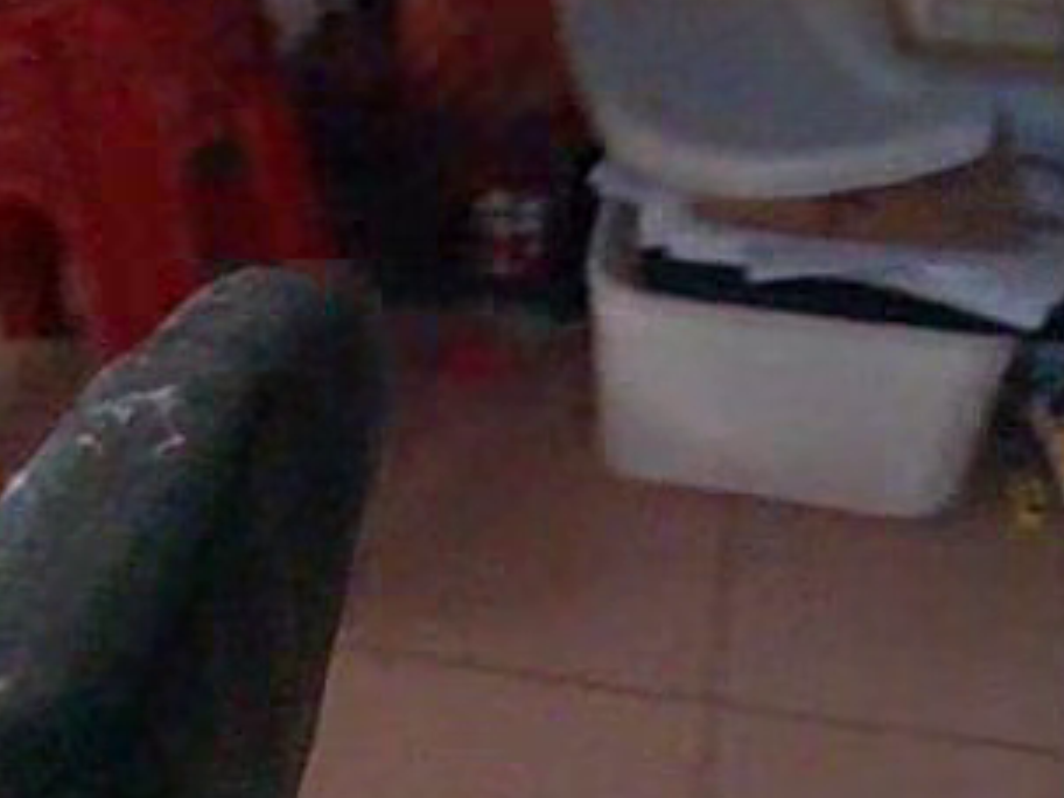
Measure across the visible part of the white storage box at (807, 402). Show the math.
Actual size ≈ 28.1 cm
Edge pixels: (595, 331), (970, 458)
Size in the image = √((970 - 595)² + (458 - 331)²) = 396 px
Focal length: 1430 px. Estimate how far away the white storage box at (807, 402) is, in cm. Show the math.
Distance from the camera = focal length × actual size / size in the image = 1430 × 28.1 / 396 = 101.5 cm
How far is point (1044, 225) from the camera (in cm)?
97.0
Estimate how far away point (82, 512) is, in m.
0.066
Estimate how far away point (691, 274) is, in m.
0.950
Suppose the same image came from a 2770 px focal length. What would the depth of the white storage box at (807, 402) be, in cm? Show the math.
Distance from the camera = focal length × actual size / size in the image = 2770 × 28.1 / 396 = 196.6 cm
